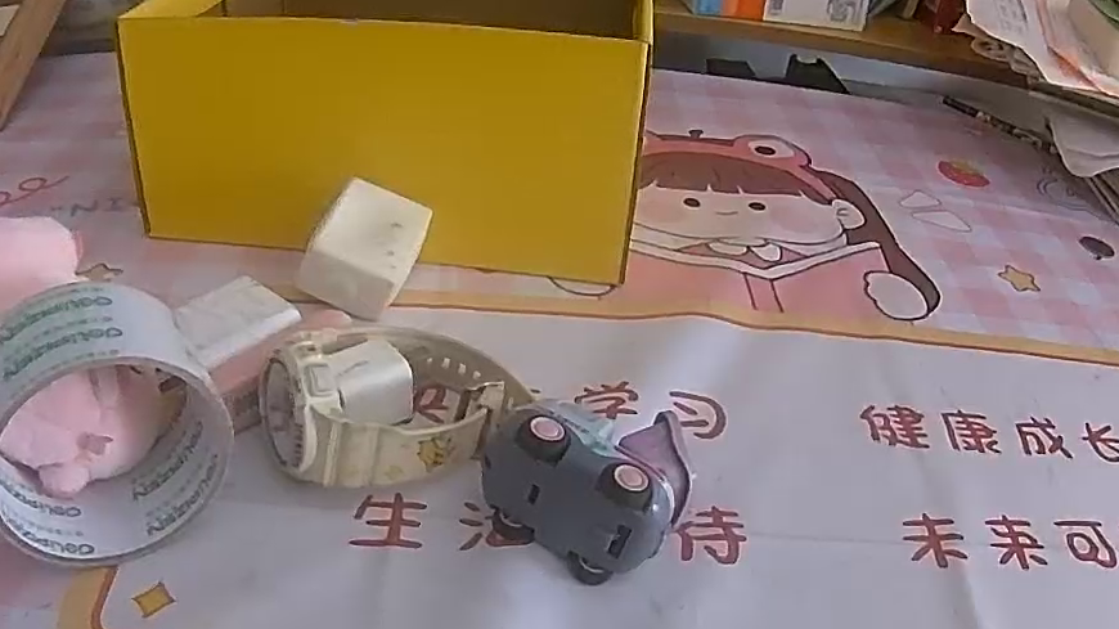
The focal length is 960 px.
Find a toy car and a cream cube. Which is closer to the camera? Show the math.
Toy car: pixel (585, 489), depth ≈ 28.8 cm
Cream cube: pixel (364, 247), depth ≈ 39.5 cm
Compare the depths: 28.8 < 39.5
Closer to the camera: toy car
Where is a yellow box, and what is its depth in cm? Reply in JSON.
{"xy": [386, 148], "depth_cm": 40.8}
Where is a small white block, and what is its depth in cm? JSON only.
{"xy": [367, 380], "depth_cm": 33.9}
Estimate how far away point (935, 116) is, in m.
0.650
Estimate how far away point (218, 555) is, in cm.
30.9
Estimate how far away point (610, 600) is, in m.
0.299
